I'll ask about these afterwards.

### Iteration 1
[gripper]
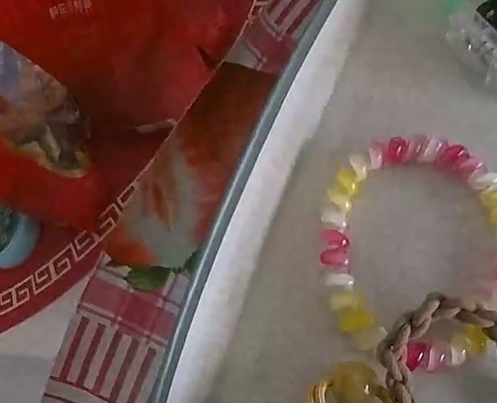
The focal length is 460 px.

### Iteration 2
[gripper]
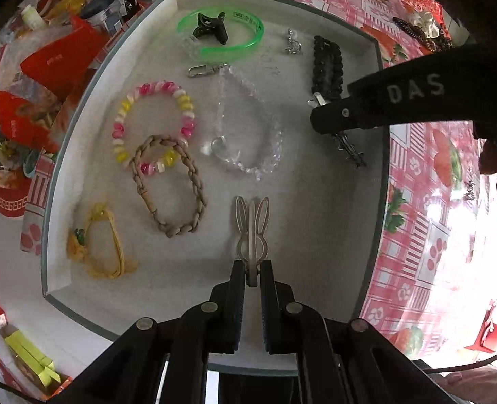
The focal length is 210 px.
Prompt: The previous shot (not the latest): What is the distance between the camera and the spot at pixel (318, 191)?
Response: 149 millimetres

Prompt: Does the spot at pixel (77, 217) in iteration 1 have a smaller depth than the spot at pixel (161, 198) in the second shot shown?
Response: no

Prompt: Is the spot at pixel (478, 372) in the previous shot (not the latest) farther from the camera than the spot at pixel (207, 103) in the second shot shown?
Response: no

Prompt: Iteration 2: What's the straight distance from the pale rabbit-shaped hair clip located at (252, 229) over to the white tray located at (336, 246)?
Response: 64 millimetres

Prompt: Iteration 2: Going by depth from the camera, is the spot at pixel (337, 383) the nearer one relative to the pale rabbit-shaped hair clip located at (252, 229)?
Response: yes

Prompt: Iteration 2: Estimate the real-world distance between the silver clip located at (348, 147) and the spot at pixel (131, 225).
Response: 162 millimetres

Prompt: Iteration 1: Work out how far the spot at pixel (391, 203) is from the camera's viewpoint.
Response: 139 millimetres

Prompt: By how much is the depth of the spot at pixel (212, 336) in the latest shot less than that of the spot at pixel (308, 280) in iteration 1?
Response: 77 millimetres

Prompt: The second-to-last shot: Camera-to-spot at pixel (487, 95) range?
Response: 146 millimetres

